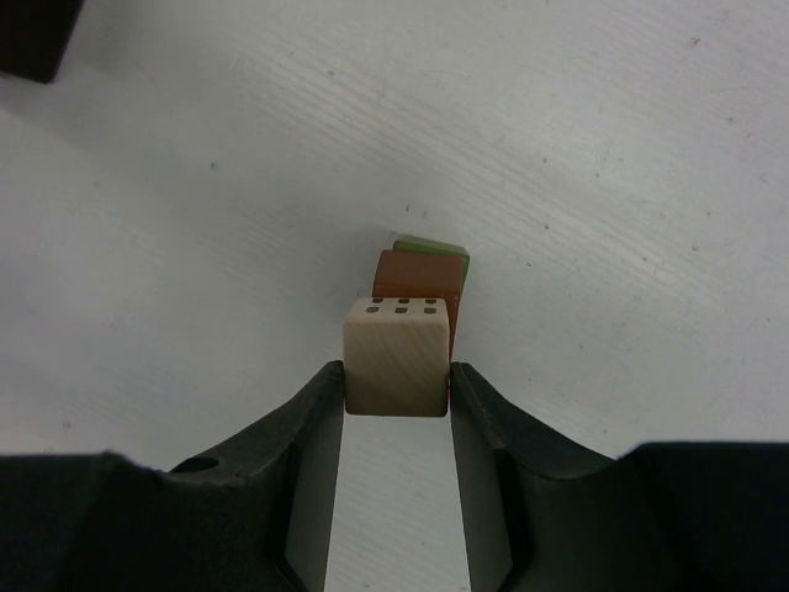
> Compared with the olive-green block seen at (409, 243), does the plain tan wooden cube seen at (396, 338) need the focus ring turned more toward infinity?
no
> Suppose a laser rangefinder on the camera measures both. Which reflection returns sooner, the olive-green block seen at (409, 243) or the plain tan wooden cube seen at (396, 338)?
the plain tan wooden cube
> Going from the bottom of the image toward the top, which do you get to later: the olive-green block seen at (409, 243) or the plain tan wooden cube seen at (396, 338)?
the olive-green block
